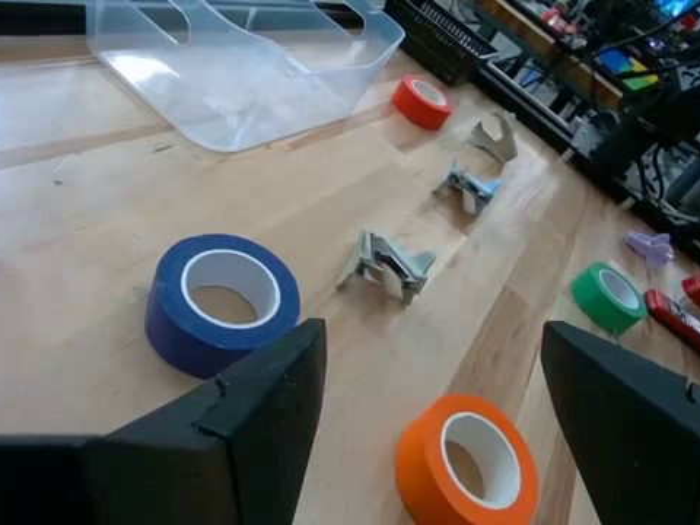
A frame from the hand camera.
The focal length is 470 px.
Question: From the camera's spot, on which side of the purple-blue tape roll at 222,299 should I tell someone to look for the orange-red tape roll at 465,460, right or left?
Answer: Right.

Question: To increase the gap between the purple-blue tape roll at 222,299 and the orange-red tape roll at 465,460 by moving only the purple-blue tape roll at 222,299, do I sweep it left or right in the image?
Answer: Left.

